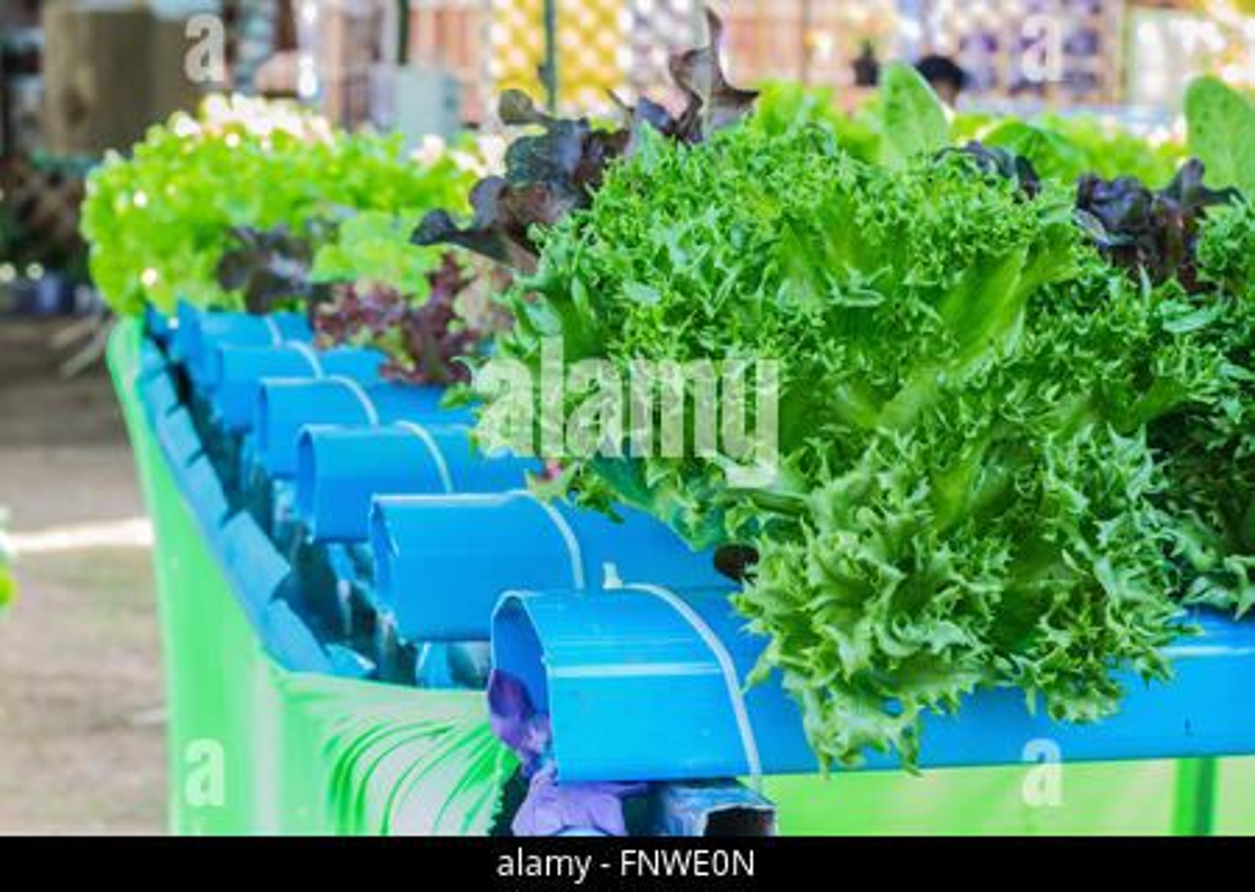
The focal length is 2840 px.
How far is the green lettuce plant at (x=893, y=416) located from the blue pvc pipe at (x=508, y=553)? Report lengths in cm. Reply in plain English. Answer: The segment joining the green lettuce plant at (x=893, y=416) and the blue pvc pipe at (x=508, y=553) has a length of 22.0 centimetres.
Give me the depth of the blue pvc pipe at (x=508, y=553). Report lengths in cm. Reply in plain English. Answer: The estimated depth of the blue pvc pipe at (x=508, y=553) from the camera is 125.2 centimetres.
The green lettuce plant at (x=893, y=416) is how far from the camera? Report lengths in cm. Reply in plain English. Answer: From the viewpoint of this photo, the green lettuce plant at (x=893, y=416) is 110.8 centimetres away.
